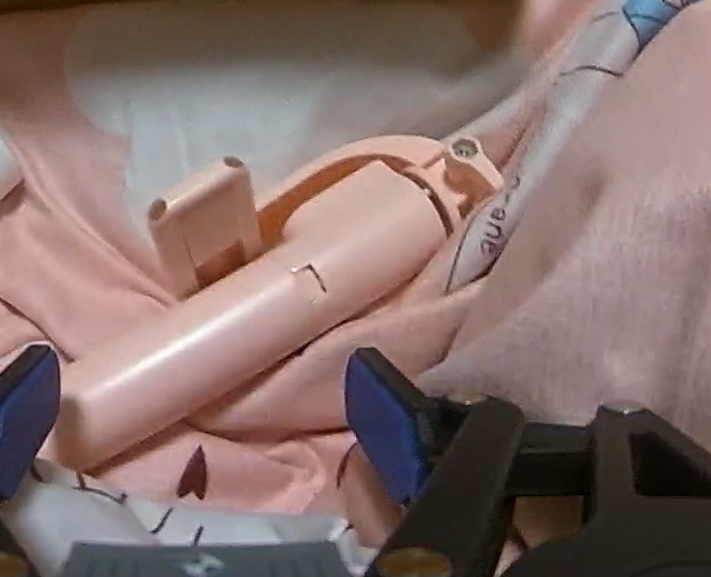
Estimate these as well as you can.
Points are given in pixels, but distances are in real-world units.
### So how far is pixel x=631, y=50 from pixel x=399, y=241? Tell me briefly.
Straight line: 0.083 meters.

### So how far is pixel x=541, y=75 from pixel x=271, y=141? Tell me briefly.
Straight line: 0.088 meters.

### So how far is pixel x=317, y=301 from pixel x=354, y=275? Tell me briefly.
Straight line: 0.013 meters.

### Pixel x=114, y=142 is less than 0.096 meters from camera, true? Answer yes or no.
No.

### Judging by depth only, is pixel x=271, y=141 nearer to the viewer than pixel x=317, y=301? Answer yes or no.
No.

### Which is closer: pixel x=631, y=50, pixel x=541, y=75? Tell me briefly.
It looks like pixel x=631, y=50 is nearer.

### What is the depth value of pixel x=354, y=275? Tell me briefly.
Close to 0.195 meters.

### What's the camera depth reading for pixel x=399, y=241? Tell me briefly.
Somewhere near 0.199 meters.

